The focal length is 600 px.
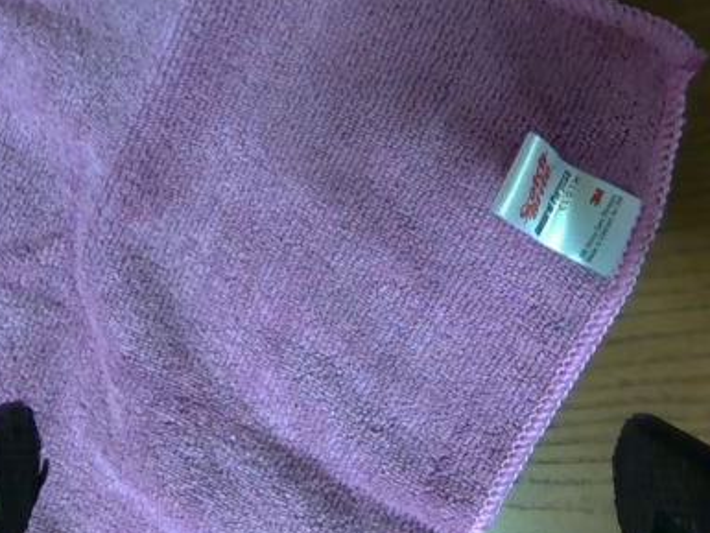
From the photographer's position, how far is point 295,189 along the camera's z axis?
166 mm

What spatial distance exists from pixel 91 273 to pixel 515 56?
13.7 centimetres

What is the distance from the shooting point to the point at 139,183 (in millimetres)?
175

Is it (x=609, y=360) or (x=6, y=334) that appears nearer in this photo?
(x=609, y=360)

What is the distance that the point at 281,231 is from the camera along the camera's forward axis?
168 mm

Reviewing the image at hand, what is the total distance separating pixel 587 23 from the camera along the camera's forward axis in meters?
0.15

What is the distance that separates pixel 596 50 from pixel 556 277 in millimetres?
57

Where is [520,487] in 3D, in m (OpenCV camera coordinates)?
(0.044, 0.059, 0.165)

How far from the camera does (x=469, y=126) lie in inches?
6.12

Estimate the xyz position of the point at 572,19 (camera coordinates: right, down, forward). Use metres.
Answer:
(0.053, -0.061, 0.147)

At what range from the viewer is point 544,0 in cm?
14.8

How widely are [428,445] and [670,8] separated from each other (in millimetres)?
126

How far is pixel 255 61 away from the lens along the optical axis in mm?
164

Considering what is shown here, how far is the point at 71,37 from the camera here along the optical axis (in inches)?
6.83

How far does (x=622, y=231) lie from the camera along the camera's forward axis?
150 mm

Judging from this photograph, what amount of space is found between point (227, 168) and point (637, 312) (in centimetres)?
11.5

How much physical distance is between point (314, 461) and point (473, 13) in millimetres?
130

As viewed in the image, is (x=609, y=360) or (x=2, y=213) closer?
(x=609, y=360)

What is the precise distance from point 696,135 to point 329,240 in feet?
0.31

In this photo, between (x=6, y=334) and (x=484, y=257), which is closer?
(x=484, y=257)

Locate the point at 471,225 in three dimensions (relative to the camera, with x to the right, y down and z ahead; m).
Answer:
(0.030, -0.011, 0.158)
